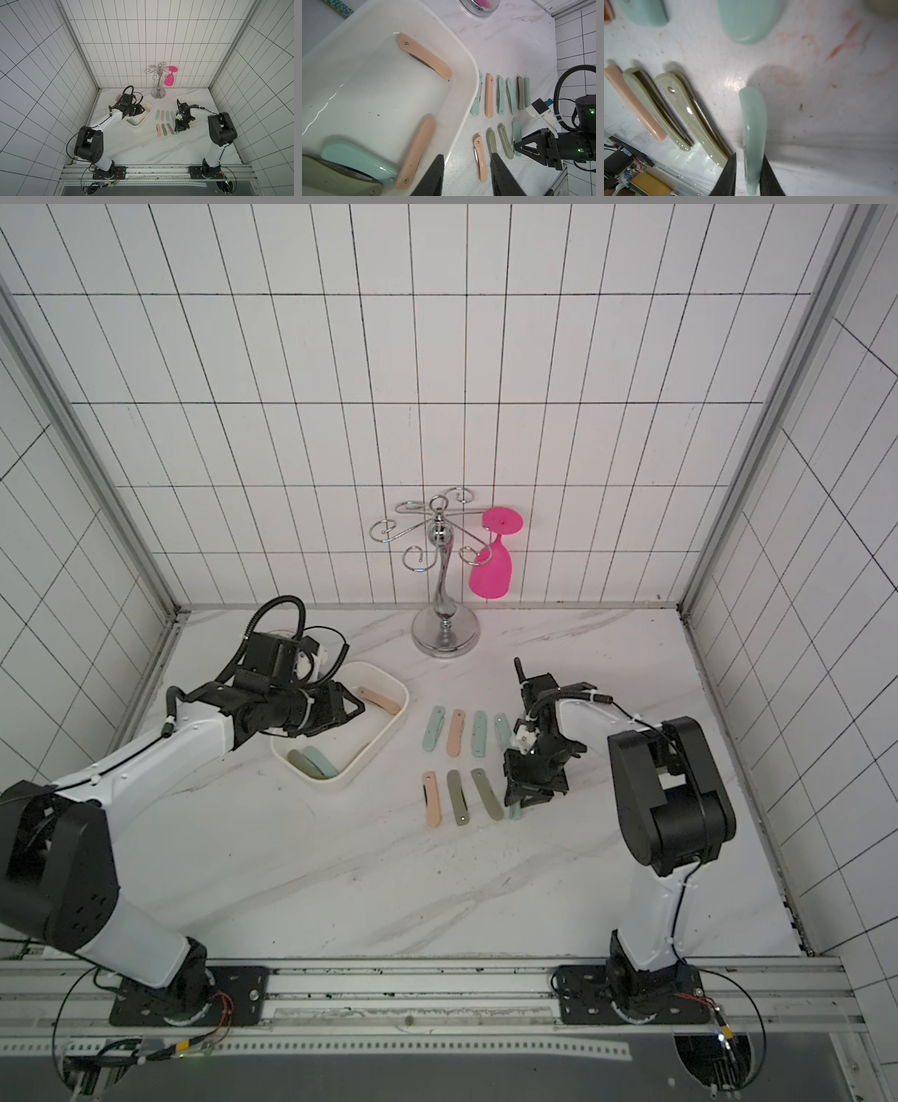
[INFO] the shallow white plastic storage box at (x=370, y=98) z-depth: 16.1 cm
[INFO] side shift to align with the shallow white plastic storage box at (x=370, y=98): 12.5 cm to the left
